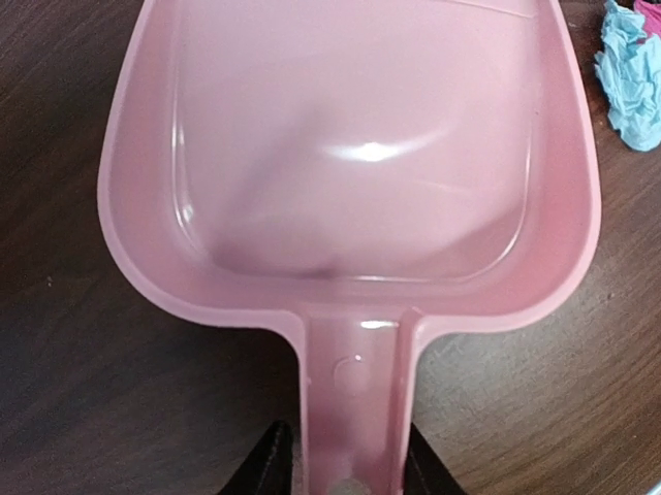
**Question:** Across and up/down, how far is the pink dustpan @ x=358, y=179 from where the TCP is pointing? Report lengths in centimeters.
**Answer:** 0.5 centimeters to the right / 6.5 centimeters up.

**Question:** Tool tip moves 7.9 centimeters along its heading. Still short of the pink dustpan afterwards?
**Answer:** Nope.

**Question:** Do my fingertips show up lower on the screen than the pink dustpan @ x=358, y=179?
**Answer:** Yep.

